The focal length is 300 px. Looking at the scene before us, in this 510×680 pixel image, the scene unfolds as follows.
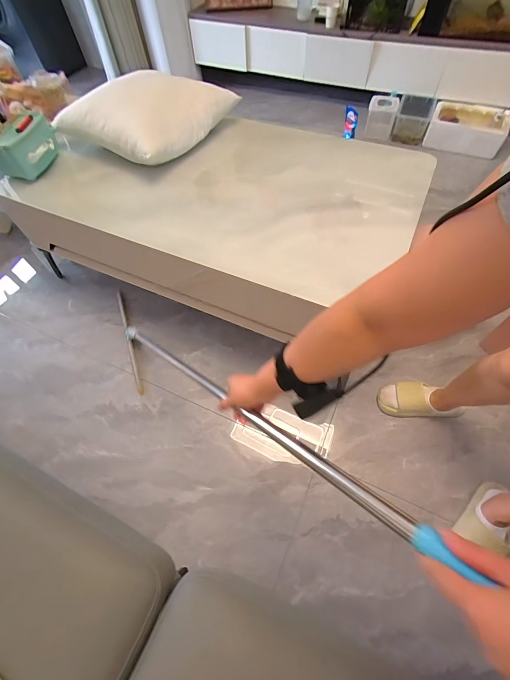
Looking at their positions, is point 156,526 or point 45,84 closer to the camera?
point 156,526

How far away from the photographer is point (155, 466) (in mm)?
924

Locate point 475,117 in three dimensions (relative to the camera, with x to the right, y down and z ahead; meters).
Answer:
(1.201, -1.213, 1.655)

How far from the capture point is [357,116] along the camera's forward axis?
1.691m

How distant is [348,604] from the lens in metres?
0.742

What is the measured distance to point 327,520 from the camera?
824mm

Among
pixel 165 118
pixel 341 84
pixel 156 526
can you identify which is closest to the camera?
pixel 156 526

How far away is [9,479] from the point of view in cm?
54.4

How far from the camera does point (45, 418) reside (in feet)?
3.321

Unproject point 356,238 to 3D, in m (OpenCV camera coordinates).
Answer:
(0.261, -0.262, 0.783)

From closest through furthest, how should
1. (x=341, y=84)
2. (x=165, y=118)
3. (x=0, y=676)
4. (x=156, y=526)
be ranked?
(x=0, y=676)
(x=156, y=526)
(x=165, y=118)
(x=341, y=84)

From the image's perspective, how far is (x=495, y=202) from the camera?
20.1 cm

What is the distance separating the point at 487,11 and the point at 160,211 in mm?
1988

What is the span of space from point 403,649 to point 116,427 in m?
0.935

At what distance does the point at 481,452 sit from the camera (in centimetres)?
88.9

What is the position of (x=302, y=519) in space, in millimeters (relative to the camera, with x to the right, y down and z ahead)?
(130, 491, 831)

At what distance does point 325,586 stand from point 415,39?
2.601m

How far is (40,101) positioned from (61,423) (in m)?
1.191

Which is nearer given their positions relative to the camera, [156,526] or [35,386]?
[156,526]

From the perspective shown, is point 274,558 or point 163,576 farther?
point 274,558

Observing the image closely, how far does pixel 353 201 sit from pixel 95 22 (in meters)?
2.021

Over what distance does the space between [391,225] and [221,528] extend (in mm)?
933

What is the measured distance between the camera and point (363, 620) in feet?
2.396
